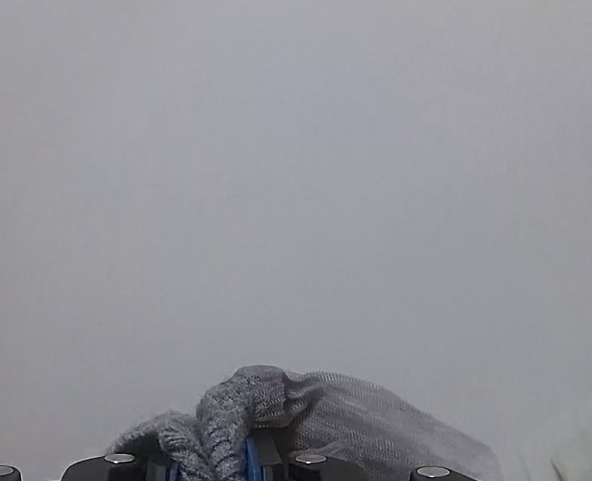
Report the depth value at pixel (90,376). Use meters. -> ~0.717 m
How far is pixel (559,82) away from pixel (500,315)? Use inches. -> ~12.3 in
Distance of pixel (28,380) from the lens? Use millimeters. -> ~724 mm
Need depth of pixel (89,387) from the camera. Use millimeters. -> ~717 mm
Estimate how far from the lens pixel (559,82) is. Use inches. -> ~26.0 in
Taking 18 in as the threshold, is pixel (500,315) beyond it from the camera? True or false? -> True
